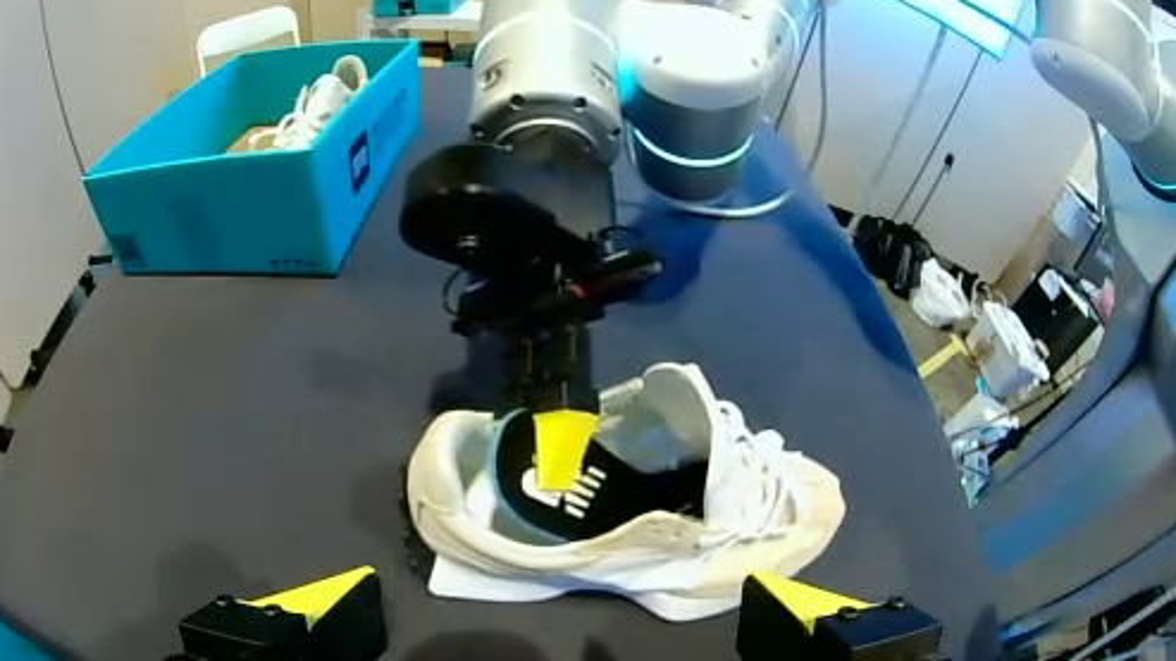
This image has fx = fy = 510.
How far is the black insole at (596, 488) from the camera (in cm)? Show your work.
Actual size ≈ 4.7 cm
Opposite edges: (583, 538), (607, 448)
Apparent size = sqrt((607 - 583)^2 + (538 - 448)^2) = 93 px
Distance = focal length * actual size / apparent size = 510 * 4.7 / 93 = 25.8 cm
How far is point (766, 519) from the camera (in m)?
0.27
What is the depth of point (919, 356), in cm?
175.6
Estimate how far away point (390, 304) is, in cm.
43.2
